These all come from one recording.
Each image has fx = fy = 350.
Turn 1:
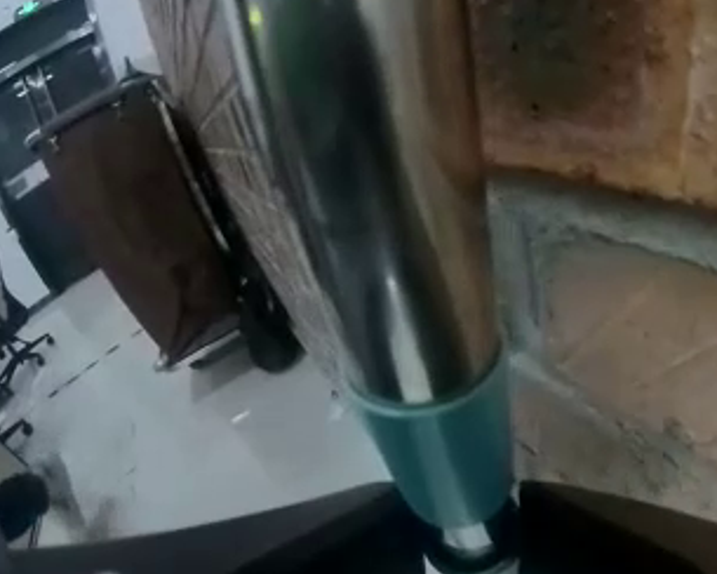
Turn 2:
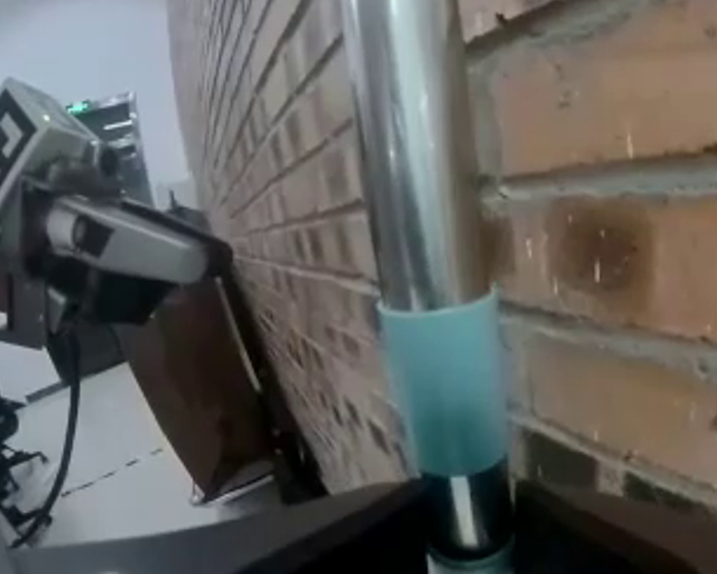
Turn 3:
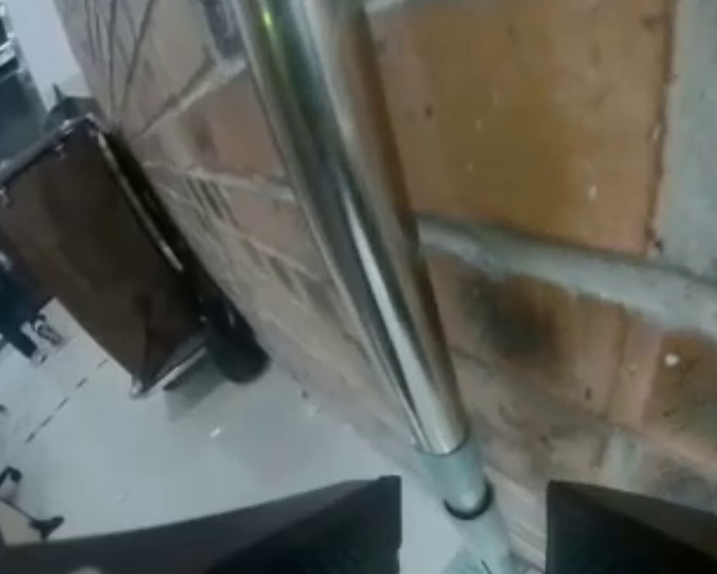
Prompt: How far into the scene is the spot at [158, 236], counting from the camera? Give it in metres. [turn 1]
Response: 1.2

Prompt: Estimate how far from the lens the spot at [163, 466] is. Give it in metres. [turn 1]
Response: 1.3

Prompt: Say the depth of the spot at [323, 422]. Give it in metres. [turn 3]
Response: 1.2

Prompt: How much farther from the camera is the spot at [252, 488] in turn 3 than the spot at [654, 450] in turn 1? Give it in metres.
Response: 1.1

